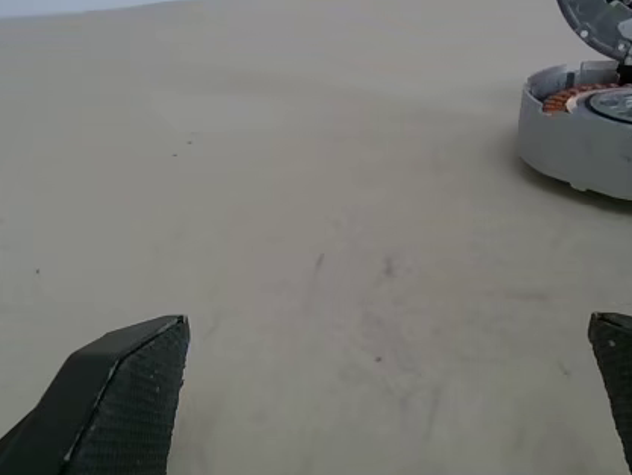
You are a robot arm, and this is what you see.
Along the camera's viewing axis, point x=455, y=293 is 17 cm out.
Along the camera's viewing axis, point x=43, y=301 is 18 cm out.
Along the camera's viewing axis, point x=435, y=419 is 13 cm out.
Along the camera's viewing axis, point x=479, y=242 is 19 cm out.
